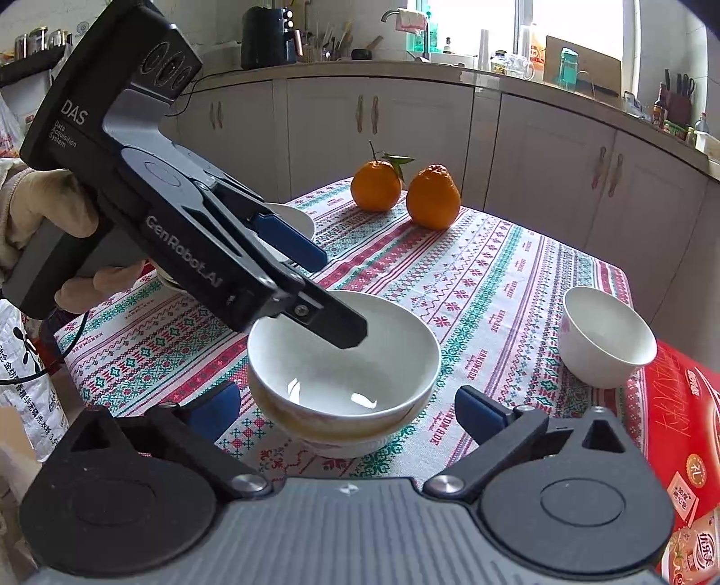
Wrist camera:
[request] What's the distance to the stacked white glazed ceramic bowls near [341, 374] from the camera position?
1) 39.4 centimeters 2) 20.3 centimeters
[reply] 2
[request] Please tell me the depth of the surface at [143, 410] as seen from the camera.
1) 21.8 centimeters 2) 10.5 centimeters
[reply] 1
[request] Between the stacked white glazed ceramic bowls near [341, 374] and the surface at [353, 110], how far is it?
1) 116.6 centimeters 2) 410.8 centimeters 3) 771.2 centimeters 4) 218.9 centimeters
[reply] 1
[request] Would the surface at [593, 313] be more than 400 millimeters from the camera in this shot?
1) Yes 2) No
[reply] 2
